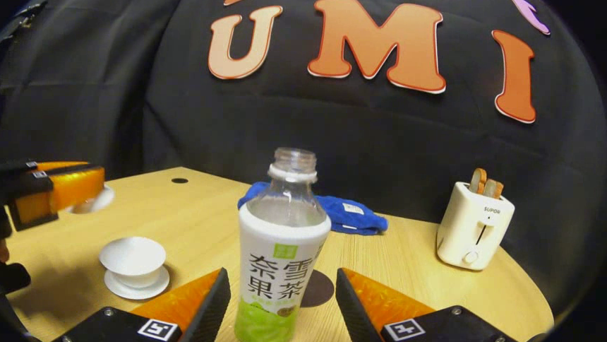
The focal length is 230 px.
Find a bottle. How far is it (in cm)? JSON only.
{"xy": [284, 221], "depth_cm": 12.1}
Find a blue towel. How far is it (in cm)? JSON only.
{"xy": [353, 217], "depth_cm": 48.5}
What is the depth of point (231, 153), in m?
0.716
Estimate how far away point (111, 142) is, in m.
0.729
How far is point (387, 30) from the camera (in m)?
0.416
